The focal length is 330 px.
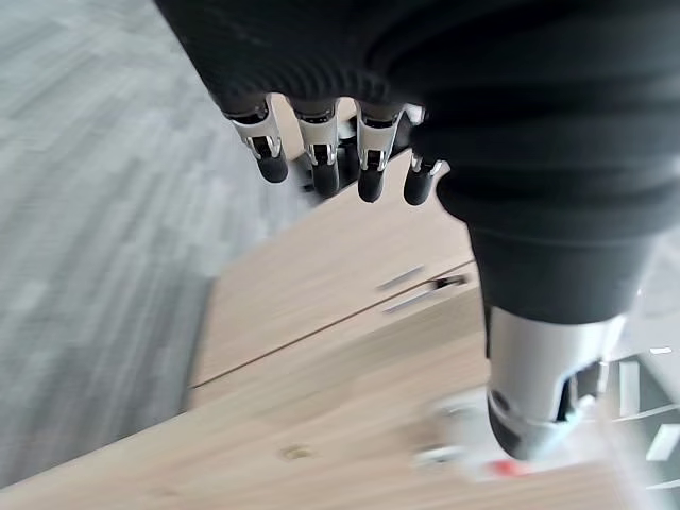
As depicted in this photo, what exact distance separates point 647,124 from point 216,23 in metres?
0.073

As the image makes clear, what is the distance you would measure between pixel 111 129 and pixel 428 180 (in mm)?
1259

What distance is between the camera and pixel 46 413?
61.6 centimetres

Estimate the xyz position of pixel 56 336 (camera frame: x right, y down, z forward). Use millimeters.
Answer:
(-597, 129, 685)

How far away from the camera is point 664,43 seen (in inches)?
1.42

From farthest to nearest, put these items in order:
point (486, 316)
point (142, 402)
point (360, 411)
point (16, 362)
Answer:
point (142, 402) > point (16, 362) > point (360, 411) > point (486, 316)

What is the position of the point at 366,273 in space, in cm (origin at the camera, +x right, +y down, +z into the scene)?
(3.9, 0.0, 69.8)

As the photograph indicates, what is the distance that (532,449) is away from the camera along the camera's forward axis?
3.01 inches

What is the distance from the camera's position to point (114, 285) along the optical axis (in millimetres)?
842

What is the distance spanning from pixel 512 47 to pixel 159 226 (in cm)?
118.4

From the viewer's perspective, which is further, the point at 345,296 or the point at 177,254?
the point at 177,254

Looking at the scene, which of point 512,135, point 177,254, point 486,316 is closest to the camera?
point 512,135

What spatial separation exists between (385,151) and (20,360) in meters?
0.803

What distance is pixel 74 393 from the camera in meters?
0.670

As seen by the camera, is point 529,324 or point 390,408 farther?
point 390,408

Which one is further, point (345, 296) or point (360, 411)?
point (345, 296)

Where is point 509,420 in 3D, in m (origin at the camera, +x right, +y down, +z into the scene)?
(0.036, 0.033, 0.075)

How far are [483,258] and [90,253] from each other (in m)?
1.009

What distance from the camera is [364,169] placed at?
0.606ft

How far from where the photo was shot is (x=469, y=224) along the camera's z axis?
0.061m

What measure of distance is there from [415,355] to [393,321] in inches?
0.89

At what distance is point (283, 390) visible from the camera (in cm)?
16.0

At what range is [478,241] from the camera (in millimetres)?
61
